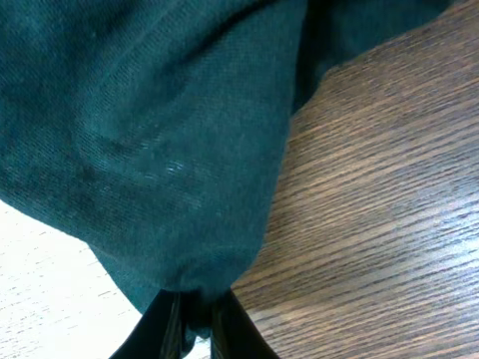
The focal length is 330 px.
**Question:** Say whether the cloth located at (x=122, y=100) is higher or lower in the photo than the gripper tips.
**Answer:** In the photo, the cloth located at (x=122, y=100) appears higher than the gripper tips.

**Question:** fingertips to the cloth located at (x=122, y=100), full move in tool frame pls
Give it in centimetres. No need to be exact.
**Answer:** To get to the cloth located at (x=122, y=100): 2 centimeters left, 6 centimeters up and 1 centimeter forward.

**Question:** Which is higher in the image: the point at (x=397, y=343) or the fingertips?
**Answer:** In the image, the fingertips appear higher than the point at (x=397, y=343).

